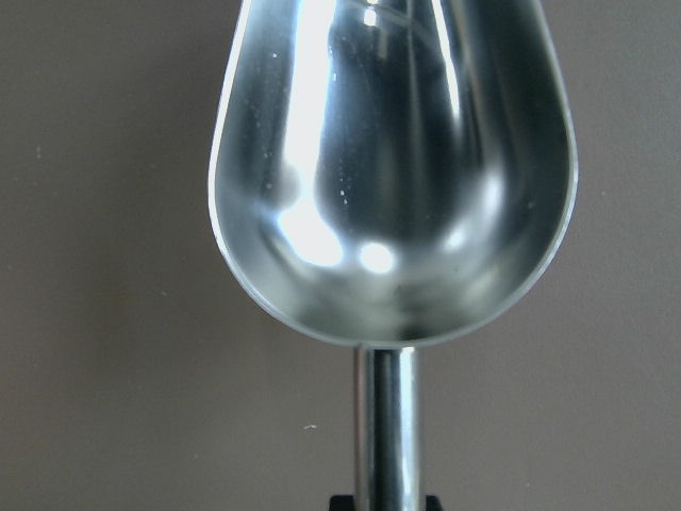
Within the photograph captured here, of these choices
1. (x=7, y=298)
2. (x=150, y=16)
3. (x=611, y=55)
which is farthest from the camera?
(x=7, y=298)

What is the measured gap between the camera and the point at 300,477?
8.95 inches

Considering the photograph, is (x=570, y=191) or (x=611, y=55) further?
(x=611, y=55)

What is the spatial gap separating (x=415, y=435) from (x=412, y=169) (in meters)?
0.07

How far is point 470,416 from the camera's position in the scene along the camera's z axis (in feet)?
0.70

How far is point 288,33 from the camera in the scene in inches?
5.27

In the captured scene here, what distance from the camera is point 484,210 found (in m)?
0.13

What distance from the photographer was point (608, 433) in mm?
205

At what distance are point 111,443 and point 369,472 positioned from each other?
18.5 centimetres

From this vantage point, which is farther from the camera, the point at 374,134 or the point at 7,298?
the point at 7,298

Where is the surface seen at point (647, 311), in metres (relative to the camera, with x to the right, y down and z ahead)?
(0.124, 0.023, 0.200)

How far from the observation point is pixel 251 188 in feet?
0.43

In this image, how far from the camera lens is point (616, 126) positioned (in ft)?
0.65

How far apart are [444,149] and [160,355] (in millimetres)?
169

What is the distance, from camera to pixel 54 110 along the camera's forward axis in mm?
233

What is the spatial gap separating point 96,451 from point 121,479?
19 mm

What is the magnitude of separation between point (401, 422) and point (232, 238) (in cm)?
6.0

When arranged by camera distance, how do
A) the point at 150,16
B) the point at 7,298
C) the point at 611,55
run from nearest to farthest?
1. the point at 611,55
2. the point at 150,16
3. the point at 7,298

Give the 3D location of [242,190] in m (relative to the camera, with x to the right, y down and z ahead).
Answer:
(-0.026, -0.017, 0.131)

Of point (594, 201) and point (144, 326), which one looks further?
point (144, 326)

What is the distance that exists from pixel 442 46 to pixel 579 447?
6.78 inches

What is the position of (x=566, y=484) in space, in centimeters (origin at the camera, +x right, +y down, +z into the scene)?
(9.6, 9.8, 20.9)

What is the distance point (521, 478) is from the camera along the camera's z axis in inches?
8.34
